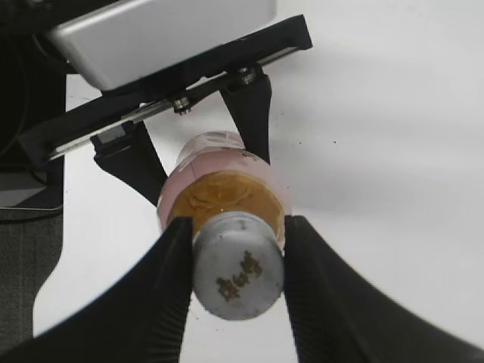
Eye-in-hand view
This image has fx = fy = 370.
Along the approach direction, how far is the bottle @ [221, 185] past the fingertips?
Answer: 2.3 centimetres
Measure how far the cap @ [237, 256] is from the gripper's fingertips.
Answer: 1.8 centimetres
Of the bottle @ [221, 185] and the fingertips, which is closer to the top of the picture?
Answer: the bottle @ [221, 185]
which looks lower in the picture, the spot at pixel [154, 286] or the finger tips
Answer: the spot at pixel [154, 286]
